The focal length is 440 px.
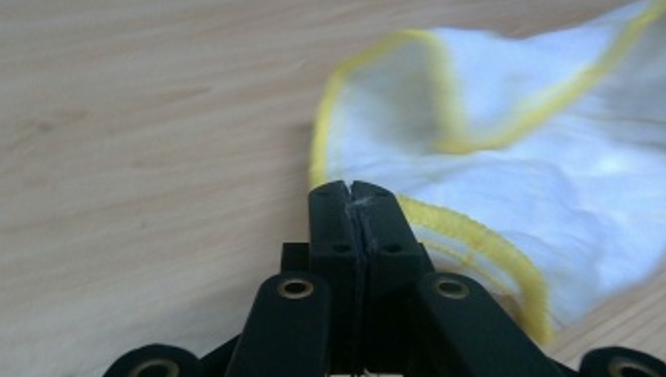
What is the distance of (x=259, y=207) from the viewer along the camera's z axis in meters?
0.209

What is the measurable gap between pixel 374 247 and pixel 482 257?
0.087 m

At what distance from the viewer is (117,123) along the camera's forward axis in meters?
0.236

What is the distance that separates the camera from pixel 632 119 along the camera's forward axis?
9.11 inches

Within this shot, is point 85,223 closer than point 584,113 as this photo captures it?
Yes

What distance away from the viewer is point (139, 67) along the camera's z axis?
0.274 m

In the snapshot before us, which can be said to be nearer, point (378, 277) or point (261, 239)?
point (378, 277)

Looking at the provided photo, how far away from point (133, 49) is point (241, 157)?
5.04 inches

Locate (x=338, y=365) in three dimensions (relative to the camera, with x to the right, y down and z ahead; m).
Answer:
(0.001, 0.034, 0.082)

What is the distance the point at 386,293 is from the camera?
3.11 inches

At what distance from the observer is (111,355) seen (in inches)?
5.97

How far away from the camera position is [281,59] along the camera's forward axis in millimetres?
301

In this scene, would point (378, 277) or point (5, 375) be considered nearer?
point (378, 277)

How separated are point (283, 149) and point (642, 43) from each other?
19.5 centimetres

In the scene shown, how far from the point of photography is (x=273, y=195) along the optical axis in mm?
216

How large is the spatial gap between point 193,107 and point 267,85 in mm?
50

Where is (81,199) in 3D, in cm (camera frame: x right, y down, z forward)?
(-11.9, 0.5, 19.8)

